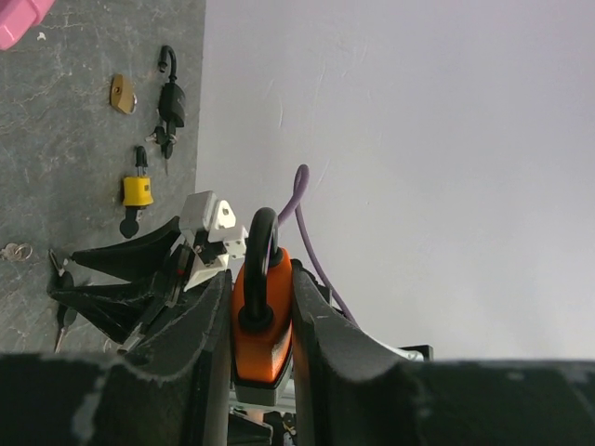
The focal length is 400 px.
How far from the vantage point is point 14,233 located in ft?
0.994

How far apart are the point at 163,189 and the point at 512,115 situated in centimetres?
70.4

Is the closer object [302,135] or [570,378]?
[570,378]

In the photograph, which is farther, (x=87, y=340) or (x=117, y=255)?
(x=87, y=340)

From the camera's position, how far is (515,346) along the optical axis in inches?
36.68

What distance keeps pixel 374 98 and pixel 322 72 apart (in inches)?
4.73

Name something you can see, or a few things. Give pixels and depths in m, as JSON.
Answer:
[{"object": "orange padlock", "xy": [262, 324], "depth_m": 0.127}]

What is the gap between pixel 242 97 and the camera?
0.843m

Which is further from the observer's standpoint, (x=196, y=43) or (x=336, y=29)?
(x=336, y=29)

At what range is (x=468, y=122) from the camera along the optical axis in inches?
33.47

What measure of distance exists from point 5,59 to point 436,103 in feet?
2.508

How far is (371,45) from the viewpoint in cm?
82.8

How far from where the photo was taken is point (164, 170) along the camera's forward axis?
0.634 meters

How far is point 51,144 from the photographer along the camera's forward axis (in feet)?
1.114

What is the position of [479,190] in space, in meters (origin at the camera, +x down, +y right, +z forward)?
(-0.068, 0.380, 0.873)

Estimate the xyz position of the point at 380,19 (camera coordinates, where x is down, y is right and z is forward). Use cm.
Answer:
(-41.0, 16.5, 81.9)

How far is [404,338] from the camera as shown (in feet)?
3.053

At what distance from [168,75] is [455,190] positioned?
2.015 ft
